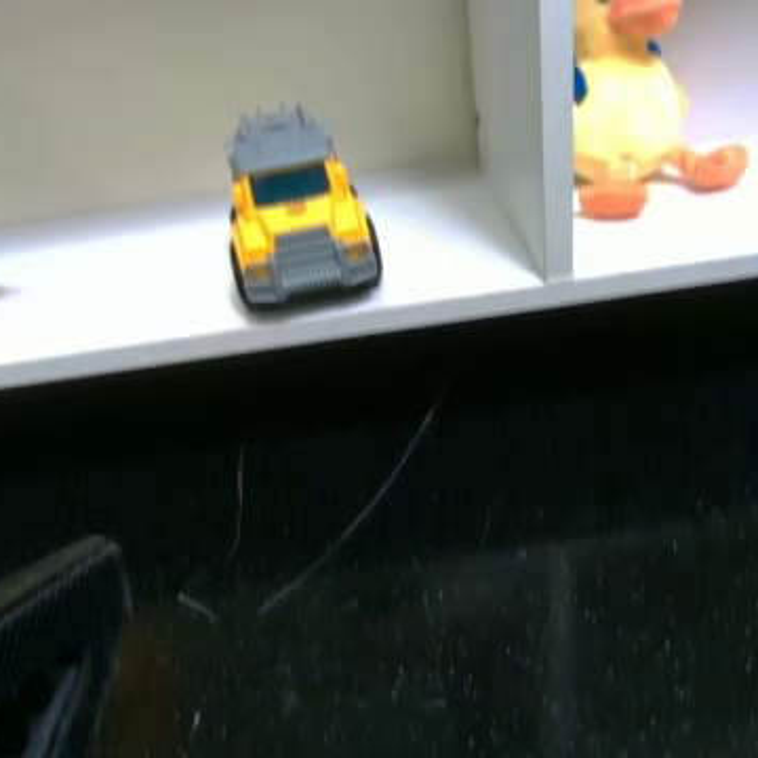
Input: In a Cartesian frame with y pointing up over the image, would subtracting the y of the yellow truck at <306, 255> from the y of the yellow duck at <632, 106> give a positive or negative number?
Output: positive
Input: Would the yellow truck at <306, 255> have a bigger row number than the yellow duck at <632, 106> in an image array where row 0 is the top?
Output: yes
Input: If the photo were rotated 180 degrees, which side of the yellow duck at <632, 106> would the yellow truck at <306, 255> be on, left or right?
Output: right
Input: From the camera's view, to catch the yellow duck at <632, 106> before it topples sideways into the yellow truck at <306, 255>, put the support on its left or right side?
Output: left
